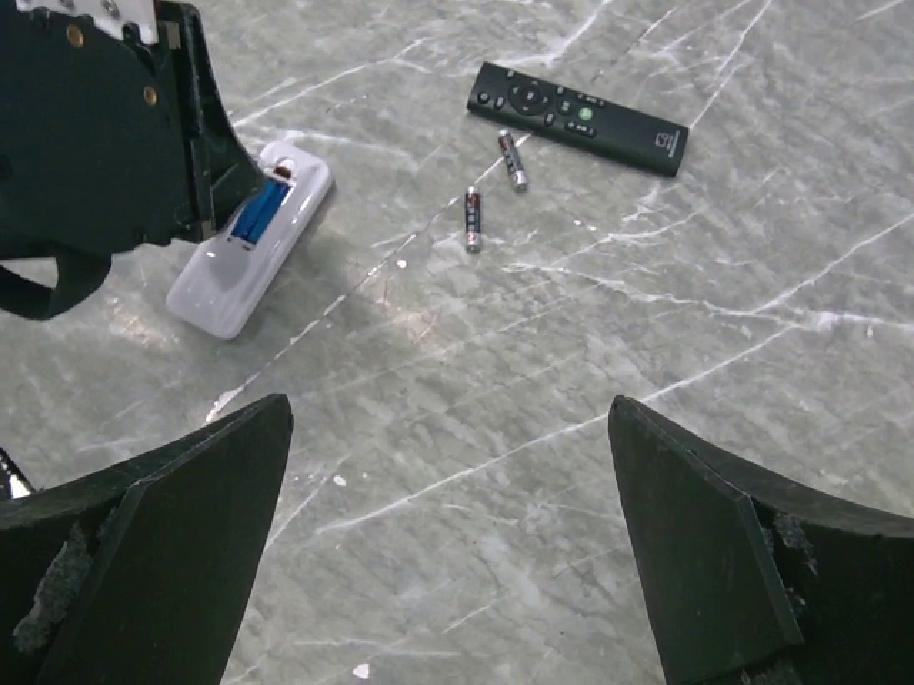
Q1. In the frame, are the gripper jaws left or right of the white rectangular remote near x=226, y=277?
A1. Right

Q2. Is the Euclidean distance from the gripper fingertips to the long black remote near x=579, y=120 greater than 74 centimetres? Reply YES or NO.
A2. NO

Q3. Down or up in the picture: which way must the long black remote near x=579, y=120 go to end up at the white rectangular remote near x=226, y=277?
A3. Down

